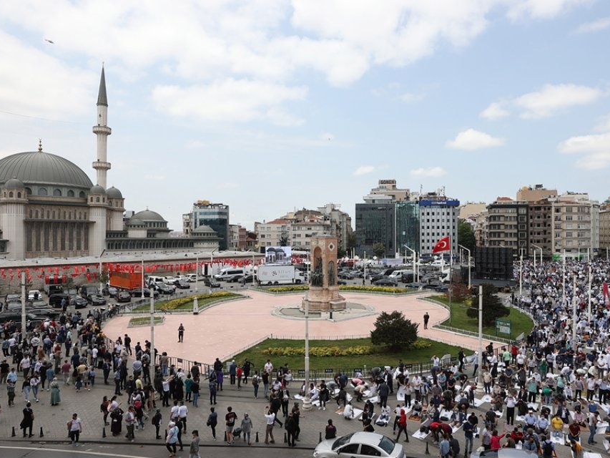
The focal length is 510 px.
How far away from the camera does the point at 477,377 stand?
18.5 meters

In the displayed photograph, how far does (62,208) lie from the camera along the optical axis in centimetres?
7724

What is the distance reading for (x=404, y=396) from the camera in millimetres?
16875

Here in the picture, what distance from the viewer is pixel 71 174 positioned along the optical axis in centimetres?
8346

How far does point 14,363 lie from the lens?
21821mm

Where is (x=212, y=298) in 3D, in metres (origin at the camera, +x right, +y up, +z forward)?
(-7.82, -5.96, 44.25)

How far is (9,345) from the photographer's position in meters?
22.8

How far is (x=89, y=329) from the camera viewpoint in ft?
86.3

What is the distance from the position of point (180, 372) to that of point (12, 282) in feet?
129

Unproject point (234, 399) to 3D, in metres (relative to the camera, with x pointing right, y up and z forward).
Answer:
(-2.46, -6.03, 18.26)

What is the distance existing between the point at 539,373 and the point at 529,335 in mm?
6646

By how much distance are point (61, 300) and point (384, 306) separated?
25.3 m

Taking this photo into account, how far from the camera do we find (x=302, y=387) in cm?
1916

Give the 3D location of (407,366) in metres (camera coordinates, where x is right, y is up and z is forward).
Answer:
(4.27, -5.70, 20.86)

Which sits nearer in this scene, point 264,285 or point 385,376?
point 385,376

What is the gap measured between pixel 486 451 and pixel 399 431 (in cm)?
302

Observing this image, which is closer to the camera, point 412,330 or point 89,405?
point 89,405

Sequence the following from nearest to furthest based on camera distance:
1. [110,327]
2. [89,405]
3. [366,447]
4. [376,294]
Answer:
1. [366,447]
2. [89,405]
3. [110,327]
4. [376,294]

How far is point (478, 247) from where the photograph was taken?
51289 mm

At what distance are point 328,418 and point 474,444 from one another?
15.2 feet

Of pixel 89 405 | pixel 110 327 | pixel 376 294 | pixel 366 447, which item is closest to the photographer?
pixel 366 447

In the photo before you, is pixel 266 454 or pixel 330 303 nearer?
pixel 266 454

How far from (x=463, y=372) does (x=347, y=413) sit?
6295 mm
